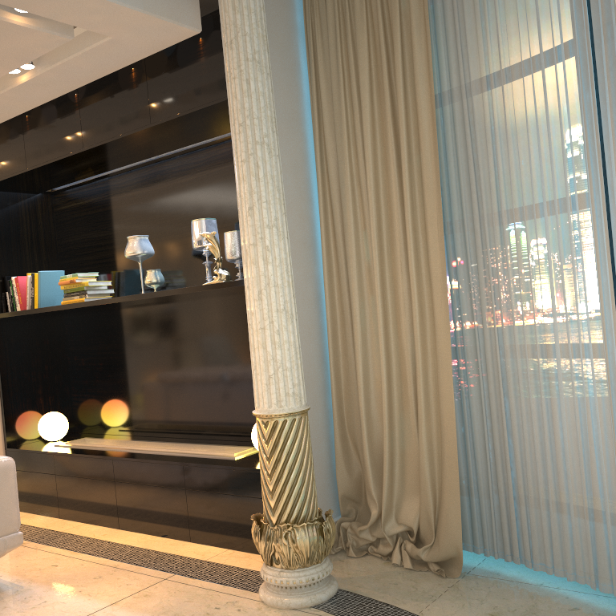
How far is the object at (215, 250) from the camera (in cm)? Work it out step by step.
Endpoints: (212, 232), (218, 283)
Physical span ~ 28.0 cm
Span in pixels = sqrt((218 - 212)**2 + (283 - 232)**2) = 51 px
Focal length ~ 710 px
Depth = focal length * physical span / span in pixels = 710 * 28.0 / 51 = 389.8 cm
